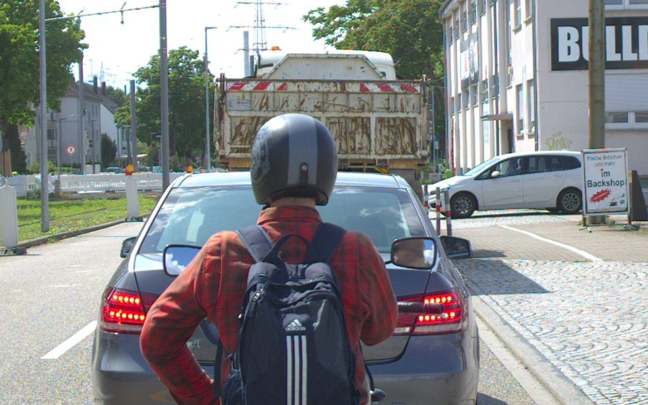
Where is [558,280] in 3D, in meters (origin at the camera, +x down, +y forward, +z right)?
(0.93, 22.13, 2.83)

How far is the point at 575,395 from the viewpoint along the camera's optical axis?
467 inches

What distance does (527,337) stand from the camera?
15.6 meters

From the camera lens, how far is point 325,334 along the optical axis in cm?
460

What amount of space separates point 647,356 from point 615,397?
7.43ft

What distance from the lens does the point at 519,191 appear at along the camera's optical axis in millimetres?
46144

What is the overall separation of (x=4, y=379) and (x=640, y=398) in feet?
14.6

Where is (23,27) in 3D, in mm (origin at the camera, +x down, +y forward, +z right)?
(-7044, 74299, -12126)

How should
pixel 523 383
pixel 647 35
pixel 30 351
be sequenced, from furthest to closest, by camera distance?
pixel 647 35 → pixel 30 351 → pixel 523 383

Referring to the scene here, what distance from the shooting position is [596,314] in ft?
56.9

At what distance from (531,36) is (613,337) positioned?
134ft

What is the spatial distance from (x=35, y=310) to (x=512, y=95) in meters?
46.2

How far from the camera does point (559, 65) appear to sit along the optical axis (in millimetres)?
49416

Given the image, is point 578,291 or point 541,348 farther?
point 578,291

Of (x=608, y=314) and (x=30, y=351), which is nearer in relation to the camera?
(x=30, y=351)

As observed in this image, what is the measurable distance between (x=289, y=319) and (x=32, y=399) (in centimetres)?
741

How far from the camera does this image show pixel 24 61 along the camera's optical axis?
7482 centimetres

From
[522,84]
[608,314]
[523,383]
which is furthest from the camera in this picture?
[522,84]

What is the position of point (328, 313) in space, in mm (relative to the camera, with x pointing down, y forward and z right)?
(277, 4640, 11)

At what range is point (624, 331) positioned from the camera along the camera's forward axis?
15.6 m

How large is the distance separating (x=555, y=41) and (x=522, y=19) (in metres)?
9.70

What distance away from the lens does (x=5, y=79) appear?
74.5 metres

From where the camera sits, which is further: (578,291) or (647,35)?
(647,35)
